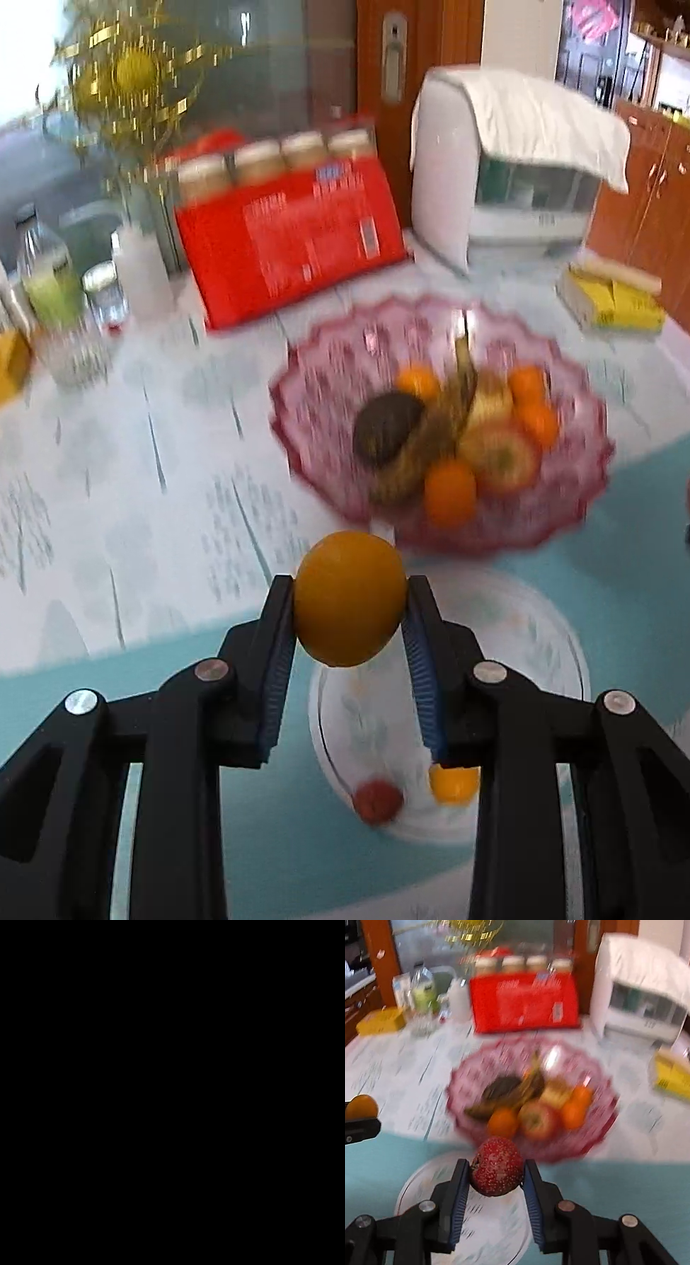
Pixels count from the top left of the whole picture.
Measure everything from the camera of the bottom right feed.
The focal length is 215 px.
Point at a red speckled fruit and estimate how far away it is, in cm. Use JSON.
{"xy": [497, 1171], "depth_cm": 10.4}
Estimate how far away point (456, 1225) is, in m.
0.08
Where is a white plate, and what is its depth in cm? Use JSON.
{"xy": [495, 1247], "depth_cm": 24.6}
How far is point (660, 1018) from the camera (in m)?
0.39
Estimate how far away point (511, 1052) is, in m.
0.42
